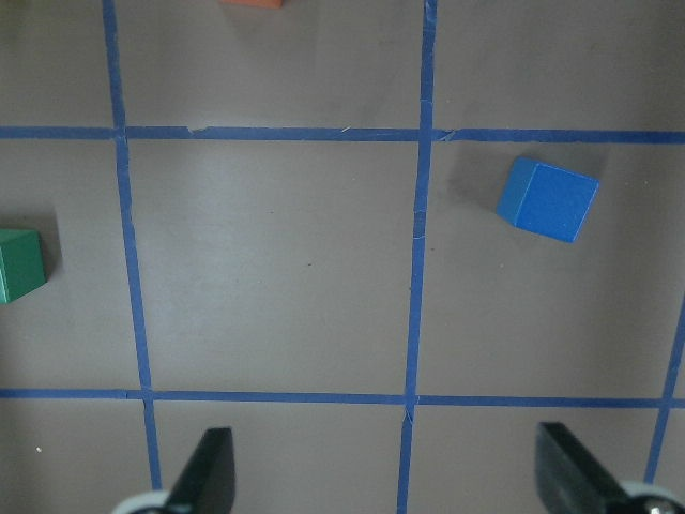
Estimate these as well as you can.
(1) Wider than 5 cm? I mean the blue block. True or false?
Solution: True
